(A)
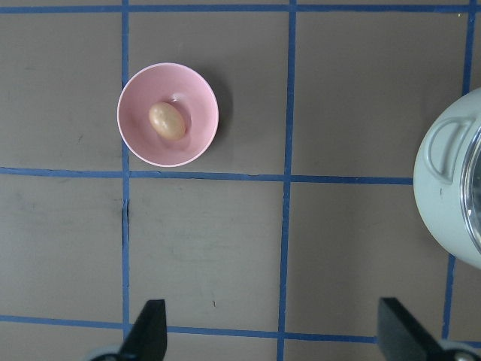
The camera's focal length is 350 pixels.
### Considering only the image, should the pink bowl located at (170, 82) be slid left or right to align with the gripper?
Right

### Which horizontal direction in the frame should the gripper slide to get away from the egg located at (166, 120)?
Right

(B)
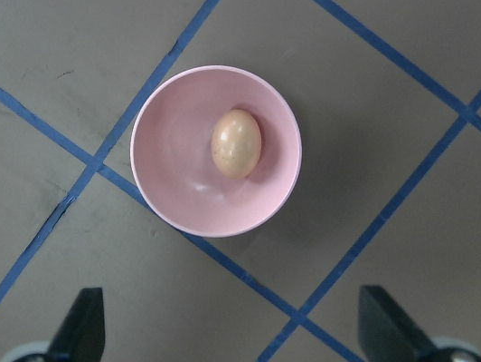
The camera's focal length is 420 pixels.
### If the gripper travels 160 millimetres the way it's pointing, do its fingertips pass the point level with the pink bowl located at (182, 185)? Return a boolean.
False

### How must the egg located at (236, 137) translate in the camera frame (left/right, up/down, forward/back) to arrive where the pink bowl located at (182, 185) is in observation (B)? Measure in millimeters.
Left: 48 millimetres; down: 43 millimetres; forward: 10 millimetres

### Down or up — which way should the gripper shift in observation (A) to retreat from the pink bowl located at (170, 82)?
Down

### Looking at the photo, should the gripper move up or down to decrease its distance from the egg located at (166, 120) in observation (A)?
Up

